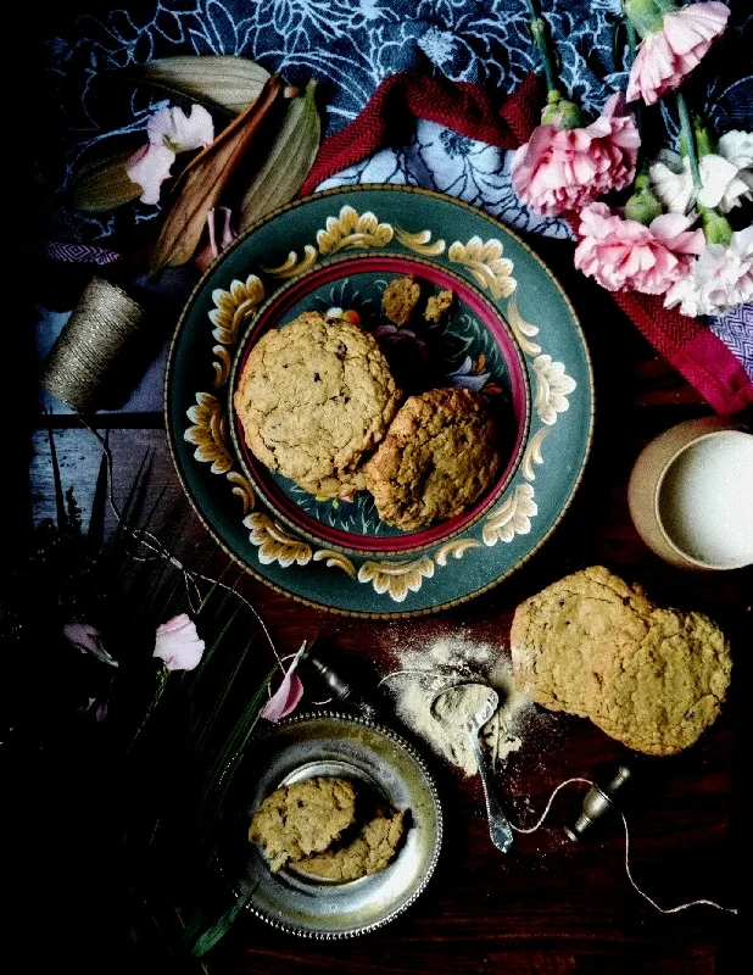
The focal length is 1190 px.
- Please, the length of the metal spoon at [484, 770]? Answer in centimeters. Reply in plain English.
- End to end, the metal spoon at [484, 770] spans about 10.4 centimeters.
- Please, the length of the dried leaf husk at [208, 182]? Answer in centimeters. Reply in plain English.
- End to end, the dried leaf husk at [208, 182] spans about 13.7 centimeters.
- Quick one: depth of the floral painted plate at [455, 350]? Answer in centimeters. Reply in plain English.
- The floral painted plate at [455, 350] appears at a camera distance of 71.1 centimeters.
